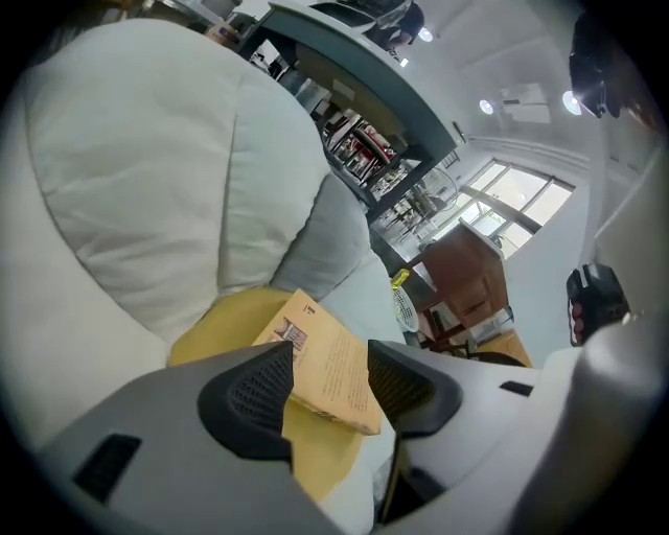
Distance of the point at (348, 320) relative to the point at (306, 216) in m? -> Approximately 0.272 meters.
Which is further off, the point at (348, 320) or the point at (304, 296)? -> The point at (348, 320) is further.
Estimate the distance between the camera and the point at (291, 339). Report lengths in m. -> That's 0.207 meters.
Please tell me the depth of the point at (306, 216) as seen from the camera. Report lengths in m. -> I'd estimate 0.302 meters.
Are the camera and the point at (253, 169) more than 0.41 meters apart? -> Nope.
